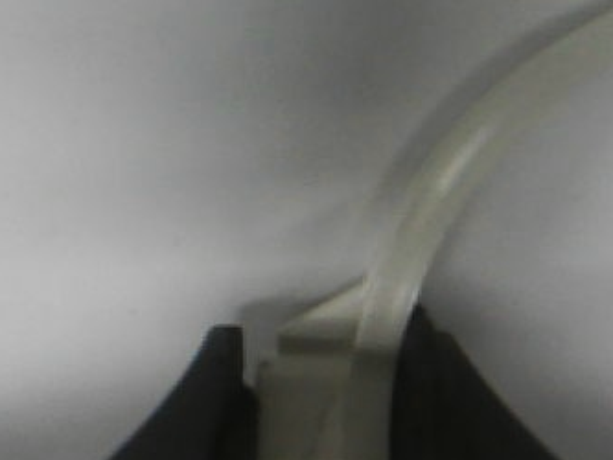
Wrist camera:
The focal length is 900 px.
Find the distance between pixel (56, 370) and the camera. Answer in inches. 5.2
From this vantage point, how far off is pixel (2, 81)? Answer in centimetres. 12.7
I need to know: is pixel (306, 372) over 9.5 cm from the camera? Yes
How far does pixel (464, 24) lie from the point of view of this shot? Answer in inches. 5.0
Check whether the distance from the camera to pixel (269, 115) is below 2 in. No
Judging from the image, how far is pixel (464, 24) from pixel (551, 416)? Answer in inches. 2.3
